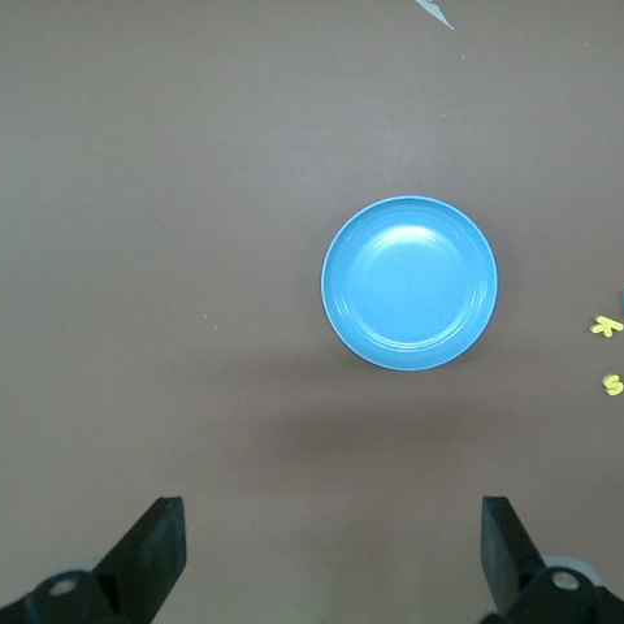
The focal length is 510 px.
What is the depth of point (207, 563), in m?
0.649
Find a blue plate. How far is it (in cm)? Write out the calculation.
Position in the image: (410, 280)
Edges: (323, 283), (497, 283)
Size in the image = 497 − 323 = 174 px
Actual size ≈ 19.6 cm
Depth = focal length × actual size ÷ size in the image = 510 × 19.6 ÷ 174 = 57.4 cm
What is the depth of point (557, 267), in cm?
58.8
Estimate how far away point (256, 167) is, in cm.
57.3
